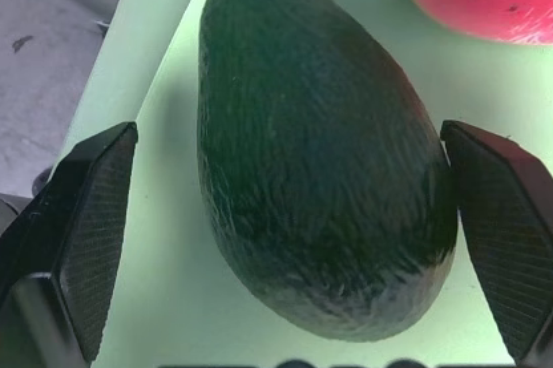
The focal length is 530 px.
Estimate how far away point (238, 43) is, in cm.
12.3
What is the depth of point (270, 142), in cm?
11.0
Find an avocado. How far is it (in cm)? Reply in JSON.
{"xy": [322, 203], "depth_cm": 10.4}
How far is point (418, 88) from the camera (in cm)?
16.4
